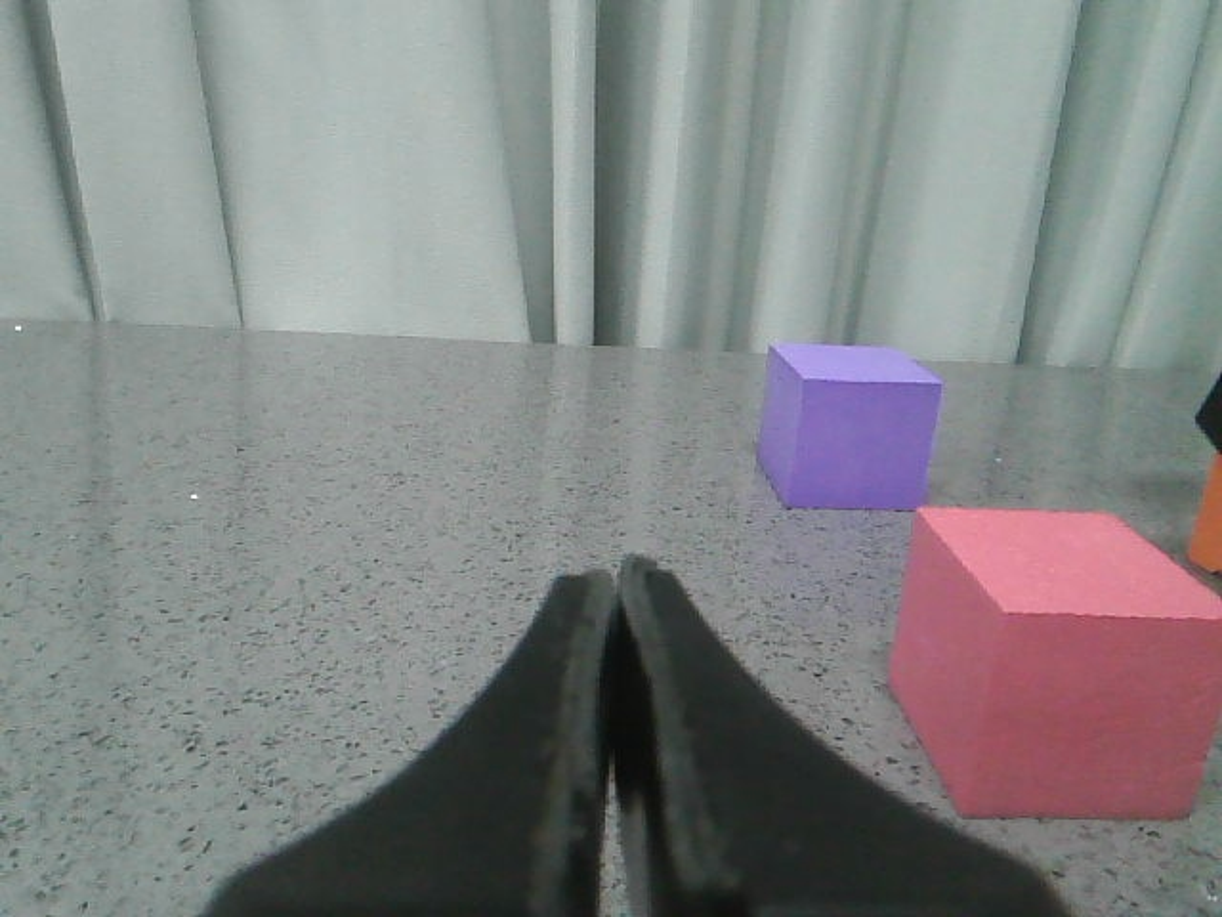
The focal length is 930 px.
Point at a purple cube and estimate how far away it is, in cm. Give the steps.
Pixel: (848, 423)
Edge pixels: (761, 423), (934, 431)
Size in pixels = √((934 − 761)² + (431 − 423)²) = 173 px
Actual size ≈ 8.1 cm
Depth = focal length × actual size ÷ size in pixels = 930 × 8.1 ÷ 173 = 43.5 cm
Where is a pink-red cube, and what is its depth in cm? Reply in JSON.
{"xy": [1054, 660], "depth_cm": 22.3}
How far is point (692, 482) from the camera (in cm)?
43.5
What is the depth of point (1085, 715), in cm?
22.8
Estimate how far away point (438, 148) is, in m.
0.614
